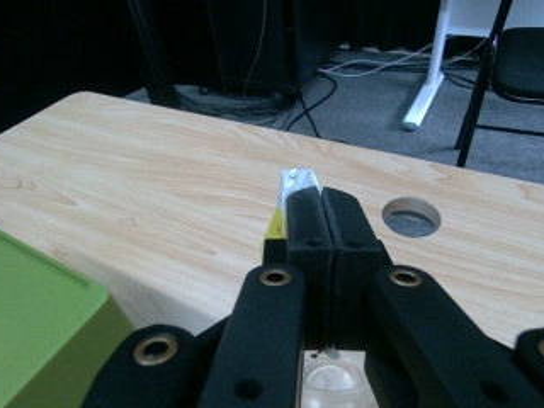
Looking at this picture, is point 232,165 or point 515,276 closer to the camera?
point 515,276

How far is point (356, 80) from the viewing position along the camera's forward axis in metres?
1.85

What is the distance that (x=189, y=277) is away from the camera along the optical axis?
304 millimetres

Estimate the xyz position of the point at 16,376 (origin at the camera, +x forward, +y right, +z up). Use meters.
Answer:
(0.121, -0.083, -0.056)

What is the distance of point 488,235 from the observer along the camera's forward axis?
299 mm

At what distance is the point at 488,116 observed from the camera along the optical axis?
4.830 ft

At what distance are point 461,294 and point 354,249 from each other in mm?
228

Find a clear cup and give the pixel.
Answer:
(328,385)

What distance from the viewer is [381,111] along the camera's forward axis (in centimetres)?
159.8

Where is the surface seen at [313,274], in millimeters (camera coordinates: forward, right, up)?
(79, 9, -15)

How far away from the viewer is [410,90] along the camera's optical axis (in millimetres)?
1705

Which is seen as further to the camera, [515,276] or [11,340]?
[515,276]

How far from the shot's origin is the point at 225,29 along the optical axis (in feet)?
4.49

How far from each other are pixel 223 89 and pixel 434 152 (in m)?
0.88

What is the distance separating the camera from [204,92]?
72.69 inches

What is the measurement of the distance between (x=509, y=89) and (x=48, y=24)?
48.34 inches

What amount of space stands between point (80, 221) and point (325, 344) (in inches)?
13.79

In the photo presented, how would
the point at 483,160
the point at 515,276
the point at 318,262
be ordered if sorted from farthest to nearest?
the point at 483,160
the point at 515,276
the point at 318,262
